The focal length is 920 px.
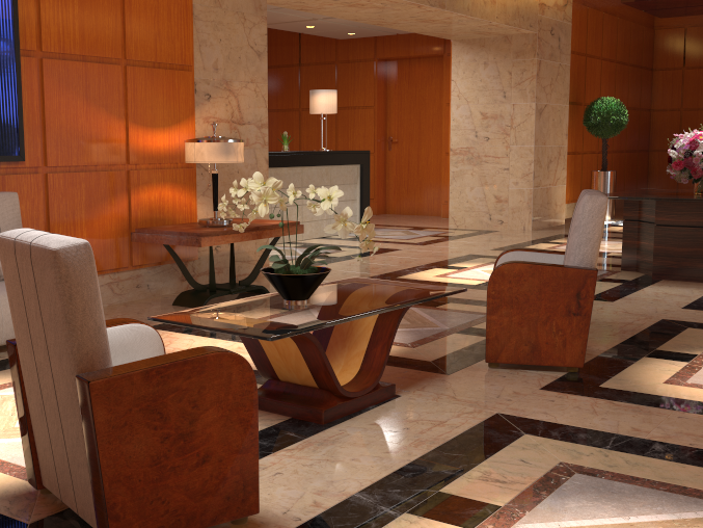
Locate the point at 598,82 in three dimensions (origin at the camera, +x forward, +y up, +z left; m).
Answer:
(16.20, 3.12, -4.24)

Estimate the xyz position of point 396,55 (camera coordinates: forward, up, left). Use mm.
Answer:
(15641, 3509, -745)

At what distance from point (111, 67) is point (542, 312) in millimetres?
3813

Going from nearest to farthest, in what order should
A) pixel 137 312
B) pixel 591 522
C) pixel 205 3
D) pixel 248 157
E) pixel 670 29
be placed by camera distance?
pixel 591 522 → pixel 137 312 → pixel 205 3 → pixel 248 157 → pixel 670 29

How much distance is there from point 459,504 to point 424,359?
7.15ft

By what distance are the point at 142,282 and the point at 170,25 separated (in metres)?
2.08

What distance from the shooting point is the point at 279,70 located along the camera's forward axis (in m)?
17.0

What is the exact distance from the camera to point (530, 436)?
3.95m

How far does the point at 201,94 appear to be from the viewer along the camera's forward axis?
25.6ft

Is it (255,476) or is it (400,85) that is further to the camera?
(400,85)

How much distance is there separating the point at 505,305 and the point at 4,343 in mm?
2920

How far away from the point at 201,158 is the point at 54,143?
42.2 inches

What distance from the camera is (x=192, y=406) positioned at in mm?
2765

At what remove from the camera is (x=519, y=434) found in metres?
3.97

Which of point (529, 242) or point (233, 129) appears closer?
point (233, 129)

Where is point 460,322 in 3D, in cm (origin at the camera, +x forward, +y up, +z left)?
(645, -41, -75)

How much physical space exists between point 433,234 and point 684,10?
5.87 m

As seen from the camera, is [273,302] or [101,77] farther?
[101,77]

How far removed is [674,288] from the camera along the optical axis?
8020 mm

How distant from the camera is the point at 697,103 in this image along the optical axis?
60.7 ft

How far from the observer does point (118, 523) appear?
265 cm

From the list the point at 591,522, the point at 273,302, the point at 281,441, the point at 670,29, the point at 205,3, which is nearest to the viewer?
the point at 591,522

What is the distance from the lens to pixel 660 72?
61.7 ft
